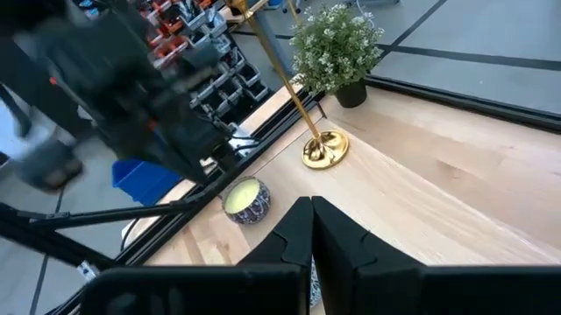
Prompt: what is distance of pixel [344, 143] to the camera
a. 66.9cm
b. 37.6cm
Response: b. 37.6cm

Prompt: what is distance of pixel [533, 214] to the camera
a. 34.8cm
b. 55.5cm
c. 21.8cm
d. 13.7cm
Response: a. 34.8cm

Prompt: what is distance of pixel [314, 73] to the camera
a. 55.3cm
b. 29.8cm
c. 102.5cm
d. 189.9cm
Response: a. 55.3cm

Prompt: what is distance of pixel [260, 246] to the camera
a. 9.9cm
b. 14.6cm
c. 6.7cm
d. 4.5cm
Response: c. 6.7cm

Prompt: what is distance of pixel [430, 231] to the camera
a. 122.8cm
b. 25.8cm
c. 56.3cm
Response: b. 25.8cm

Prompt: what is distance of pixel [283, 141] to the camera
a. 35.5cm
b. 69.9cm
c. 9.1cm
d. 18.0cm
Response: b. 69.9cm

